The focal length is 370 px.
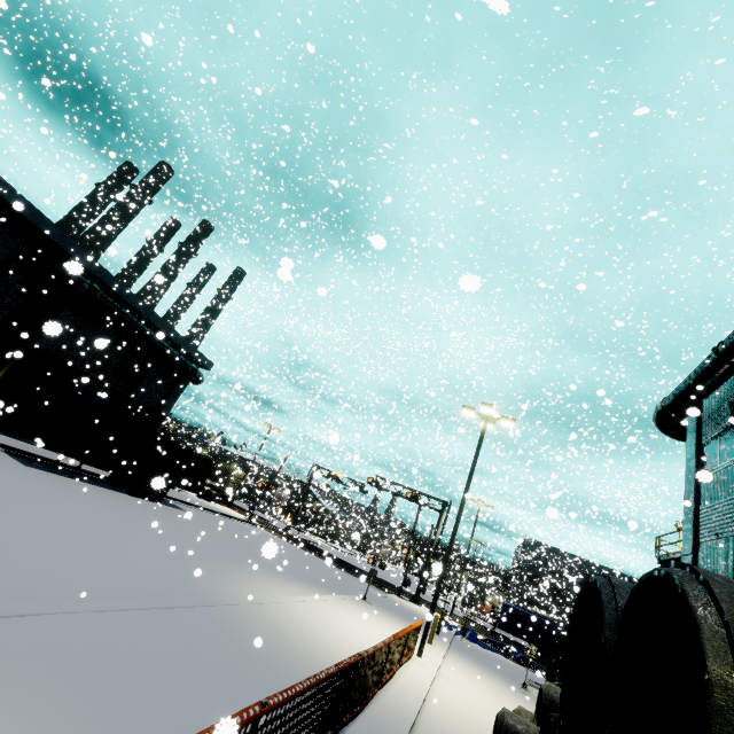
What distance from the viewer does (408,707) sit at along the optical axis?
820 cm

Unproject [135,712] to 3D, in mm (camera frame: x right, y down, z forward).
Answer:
(-2688, 4023, 4270)

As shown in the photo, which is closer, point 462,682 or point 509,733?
point 509,733

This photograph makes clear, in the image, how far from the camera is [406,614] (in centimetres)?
2252

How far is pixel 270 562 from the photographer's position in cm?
2030

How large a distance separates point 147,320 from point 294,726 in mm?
27735

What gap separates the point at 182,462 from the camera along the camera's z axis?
2394 cm

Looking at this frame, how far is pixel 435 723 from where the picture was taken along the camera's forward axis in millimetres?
8453

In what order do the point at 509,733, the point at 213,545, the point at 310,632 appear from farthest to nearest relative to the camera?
the point at 213,545, the point at 310,632, the point at 509,733

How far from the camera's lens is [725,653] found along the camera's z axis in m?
2.22

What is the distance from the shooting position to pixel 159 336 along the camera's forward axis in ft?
28.7

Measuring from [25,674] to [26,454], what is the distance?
1918 centimetres

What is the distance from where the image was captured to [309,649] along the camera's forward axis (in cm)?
890

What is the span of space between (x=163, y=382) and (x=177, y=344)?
3452mm

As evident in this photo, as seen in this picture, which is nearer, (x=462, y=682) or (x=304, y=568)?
(x=462, y=682)

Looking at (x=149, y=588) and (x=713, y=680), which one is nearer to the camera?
(x=713, y=680)

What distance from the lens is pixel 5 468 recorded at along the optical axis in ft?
46.2

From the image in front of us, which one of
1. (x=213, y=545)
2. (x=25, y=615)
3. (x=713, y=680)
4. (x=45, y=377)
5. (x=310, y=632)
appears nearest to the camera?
(x=713, y=680)

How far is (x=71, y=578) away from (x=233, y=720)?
831cm

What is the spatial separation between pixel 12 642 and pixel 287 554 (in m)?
24.9

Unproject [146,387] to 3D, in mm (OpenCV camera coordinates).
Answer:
(-17032, 1548, 28312)

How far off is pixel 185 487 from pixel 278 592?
43.8 feet

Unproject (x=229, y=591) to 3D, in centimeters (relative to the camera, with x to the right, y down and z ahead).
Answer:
(-437, 715, 1170)
